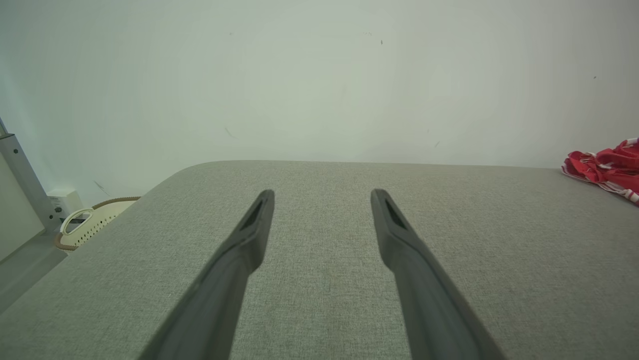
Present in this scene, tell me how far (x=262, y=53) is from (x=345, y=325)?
1.878 feet

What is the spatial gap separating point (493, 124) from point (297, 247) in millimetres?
619

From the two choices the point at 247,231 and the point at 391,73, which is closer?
the point at 247,231

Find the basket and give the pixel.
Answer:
[90,225]

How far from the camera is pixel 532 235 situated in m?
0.273

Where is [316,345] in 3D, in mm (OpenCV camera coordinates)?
(0, 132, 182)

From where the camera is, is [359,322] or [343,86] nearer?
[359,322]

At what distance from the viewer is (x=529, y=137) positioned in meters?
0.615

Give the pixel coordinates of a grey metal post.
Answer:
[22,180]

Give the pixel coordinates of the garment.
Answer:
(606, 167)

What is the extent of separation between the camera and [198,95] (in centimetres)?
61.4

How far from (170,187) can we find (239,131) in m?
0.274

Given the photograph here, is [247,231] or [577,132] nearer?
[247,231]

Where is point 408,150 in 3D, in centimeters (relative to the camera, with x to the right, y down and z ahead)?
(24.5, -5.6, 64.6)

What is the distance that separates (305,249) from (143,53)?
64.5 centimetres

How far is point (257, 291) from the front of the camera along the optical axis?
0.220m

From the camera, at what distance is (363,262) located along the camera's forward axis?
244mm

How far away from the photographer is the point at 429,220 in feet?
0.983

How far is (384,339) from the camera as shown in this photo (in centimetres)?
18.4

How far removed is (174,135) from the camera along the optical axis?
0.655m
